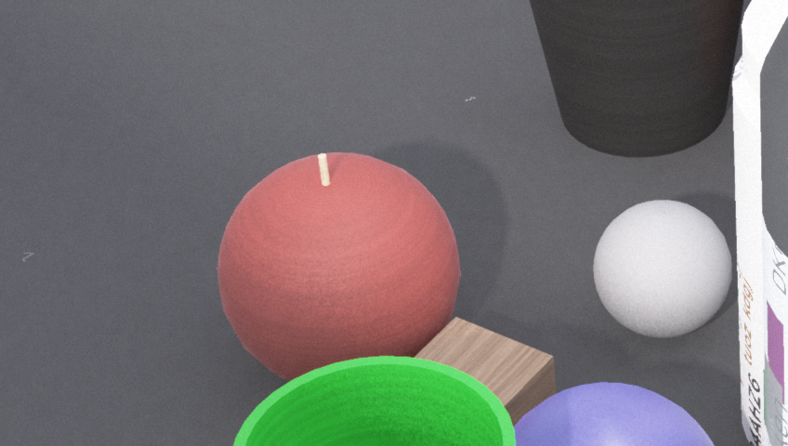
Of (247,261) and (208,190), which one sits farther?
(208,190)

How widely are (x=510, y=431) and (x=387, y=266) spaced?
0.456ft

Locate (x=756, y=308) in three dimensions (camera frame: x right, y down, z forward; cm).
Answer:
(10.1, 2.4, 74.7)

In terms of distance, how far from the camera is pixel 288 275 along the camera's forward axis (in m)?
0.790

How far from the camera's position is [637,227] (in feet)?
2.675

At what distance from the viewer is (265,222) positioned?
0.799m

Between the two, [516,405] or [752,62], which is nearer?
[752,62]

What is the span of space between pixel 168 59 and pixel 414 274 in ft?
0.736

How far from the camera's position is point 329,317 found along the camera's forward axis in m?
0.789

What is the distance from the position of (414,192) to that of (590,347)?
0.078m

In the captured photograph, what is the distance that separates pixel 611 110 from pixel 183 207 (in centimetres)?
15.0

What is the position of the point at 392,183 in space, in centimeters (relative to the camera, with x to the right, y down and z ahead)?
(0.0, -1.2, 80.7)

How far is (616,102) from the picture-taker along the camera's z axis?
35.17 inches

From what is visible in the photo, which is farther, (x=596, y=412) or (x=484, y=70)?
(x=484, y=70)

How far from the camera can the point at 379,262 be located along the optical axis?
31.08 inches

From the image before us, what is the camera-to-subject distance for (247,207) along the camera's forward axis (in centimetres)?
80.9

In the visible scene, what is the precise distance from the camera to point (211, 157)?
93.6cm

